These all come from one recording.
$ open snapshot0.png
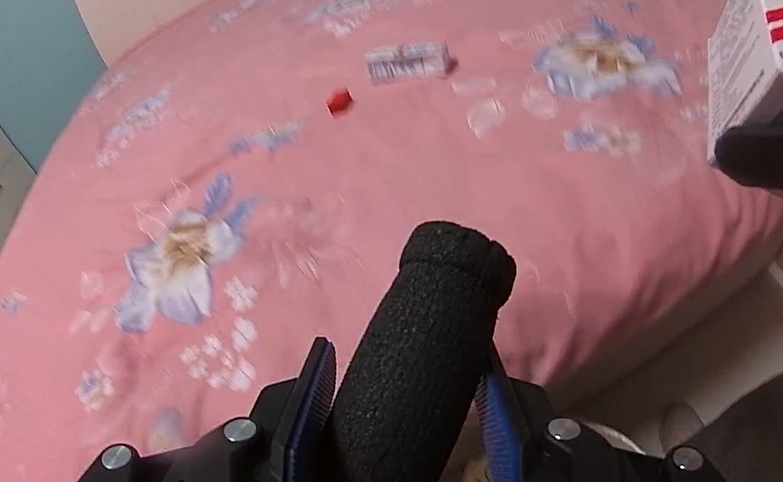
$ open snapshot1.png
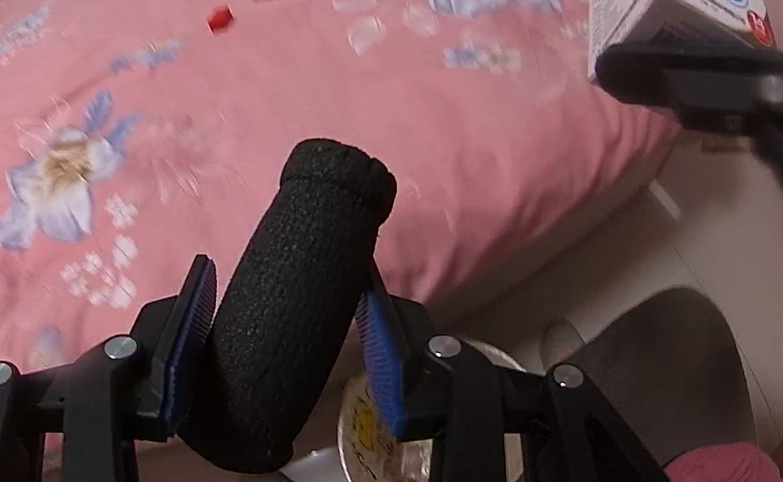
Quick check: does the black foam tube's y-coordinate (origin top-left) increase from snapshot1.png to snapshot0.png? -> yes
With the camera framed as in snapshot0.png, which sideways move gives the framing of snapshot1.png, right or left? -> right
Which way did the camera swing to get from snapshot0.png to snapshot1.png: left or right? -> right
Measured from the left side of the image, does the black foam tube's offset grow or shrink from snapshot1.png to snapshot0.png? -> grow
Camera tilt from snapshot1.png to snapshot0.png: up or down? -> up
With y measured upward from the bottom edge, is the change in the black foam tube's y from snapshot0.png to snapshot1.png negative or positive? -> positive
